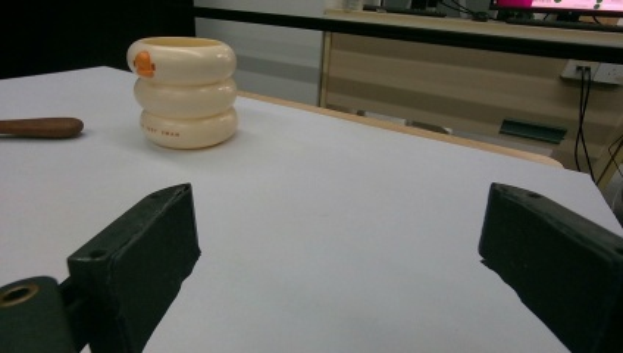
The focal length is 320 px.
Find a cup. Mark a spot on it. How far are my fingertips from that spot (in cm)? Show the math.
Where the fingertips would meet: at (335, 200), depth ≈ 11.2 cm
Cup: at (187, 88), depth ≈ 30.3 cm
Forward = object depth - fingertip depth = 30.3 - 11.2 = 19.1 cm
Right of the fingertips ≈ -12.6 cm
Down from the fingertips ≈ -9.2 cm
Total distance = √(forward² + right² + down²) = √(19.1² + (-12.6)² + (-9.2)²) = 24.7 cm
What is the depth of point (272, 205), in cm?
25.7
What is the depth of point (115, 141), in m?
0.338
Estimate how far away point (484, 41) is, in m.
0.940
